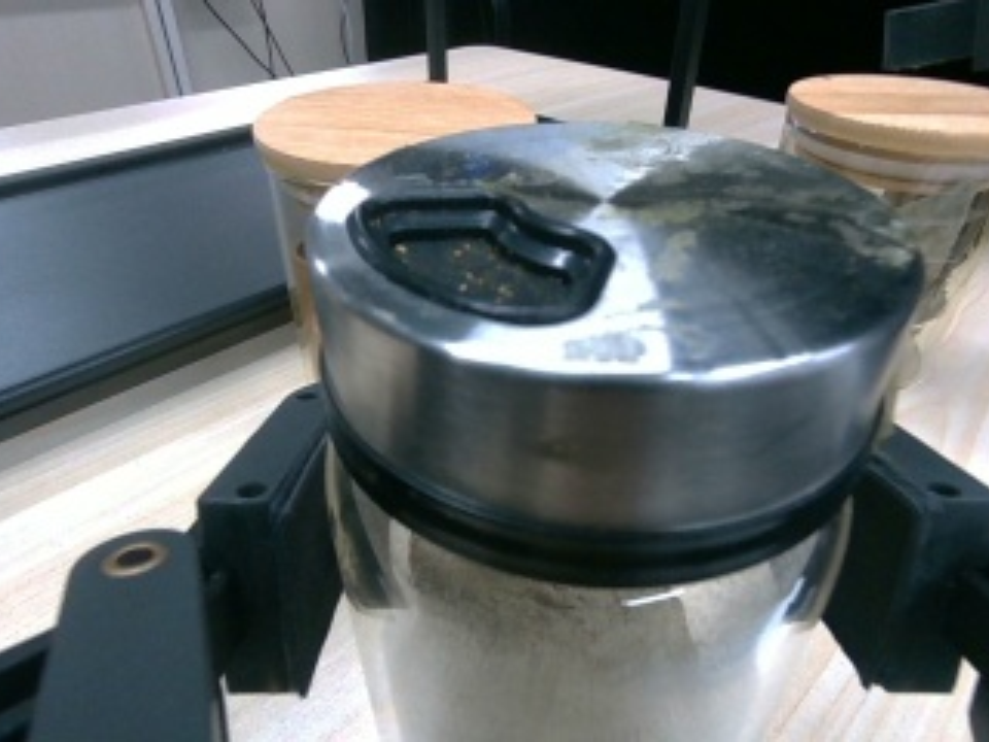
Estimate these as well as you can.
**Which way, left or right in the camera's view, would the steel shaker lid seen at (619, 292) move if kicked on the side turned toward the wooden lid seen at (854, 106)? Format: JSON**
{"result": "left"}

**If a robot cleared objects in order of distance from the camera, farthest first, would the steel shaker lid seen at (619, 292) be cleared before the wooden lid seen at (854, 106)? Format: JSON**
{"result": "no"}

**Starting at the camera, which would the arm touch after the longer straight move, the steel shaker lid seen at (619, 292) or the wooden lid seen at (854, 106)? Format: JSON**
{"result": "the wooden lid"}

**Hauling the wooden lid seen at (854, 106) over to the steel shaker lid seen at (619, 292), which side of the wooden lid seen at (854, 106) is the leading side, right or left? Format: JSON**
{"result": "left"}

